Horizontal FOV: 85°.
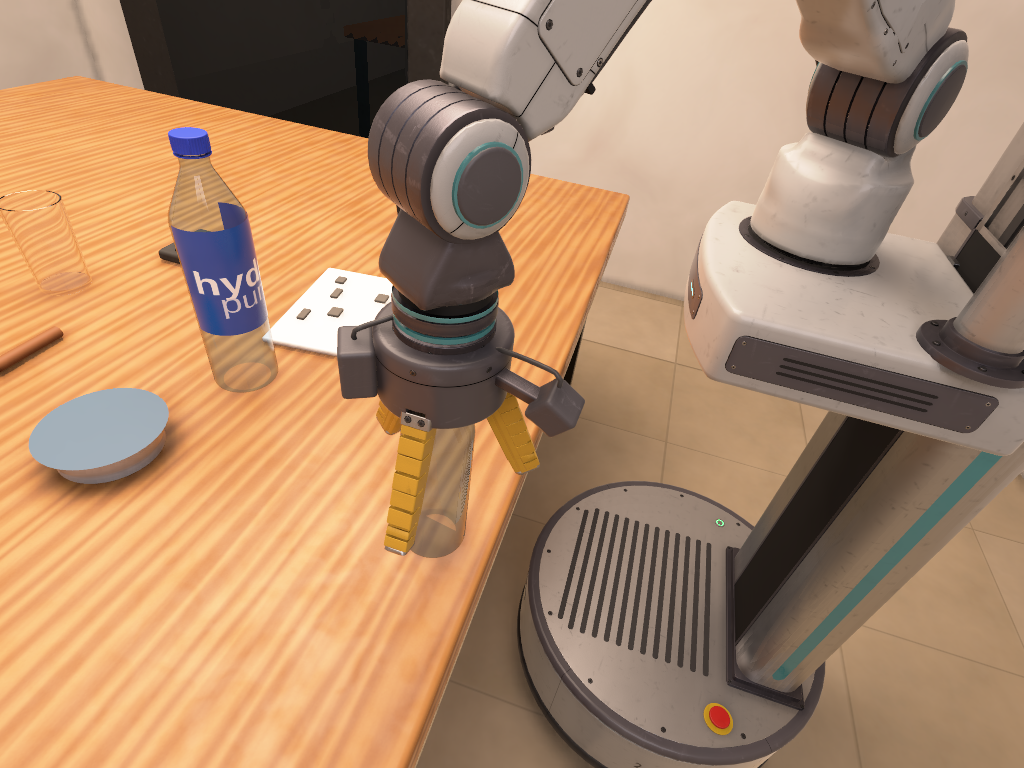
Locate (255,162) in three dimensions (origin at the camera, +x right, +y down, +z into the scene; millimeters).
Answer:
(-593, -512, 1286)

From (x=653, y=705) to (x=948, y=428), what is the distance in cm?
66.3

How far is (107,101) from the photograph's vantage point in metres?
1.503

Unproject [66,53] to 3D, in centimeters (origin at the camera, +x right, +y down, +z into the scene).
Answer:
(-201.7, -149.6, 251.8)

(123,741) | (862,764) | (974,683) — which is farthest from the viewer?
(974,683)

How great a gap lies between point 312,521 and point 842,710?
48.51 inches

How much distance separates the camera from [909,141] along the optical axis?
51.6 centimetres

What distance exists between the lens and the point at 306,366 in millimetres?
749

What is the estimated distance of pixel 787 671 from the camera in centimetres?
89.8

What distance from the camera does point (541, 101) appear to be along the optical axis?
266 mm

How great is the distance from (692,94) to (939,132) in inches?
32.32

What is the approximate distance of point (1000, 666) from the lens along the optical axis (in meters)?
1.303

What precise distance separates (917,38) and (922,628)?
143.6cm

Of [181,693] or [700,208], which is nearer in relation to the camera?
[181,693]

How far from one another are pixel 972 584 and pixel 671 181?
1631mm

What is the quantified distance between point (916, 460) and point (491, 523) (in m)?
0.478

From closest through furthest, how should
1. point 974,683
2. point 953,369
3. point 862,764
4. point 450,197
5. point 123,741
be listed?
point 450,197 < point 123,741 < point 953,369 < point 862,764 < point 974,683

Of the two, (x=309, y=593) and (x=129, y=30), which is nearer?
(x=309, y=593)

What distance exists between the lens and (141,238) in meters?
0.962

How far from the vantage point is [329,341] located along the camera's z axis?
781mm

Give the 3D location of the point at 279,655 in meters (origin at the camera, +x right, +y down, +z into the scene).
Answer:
(-0.193, 0.225, 0.462)

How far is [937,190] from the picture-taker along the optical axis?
6.448 ft

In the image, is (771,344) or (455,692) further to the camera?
(455,692)
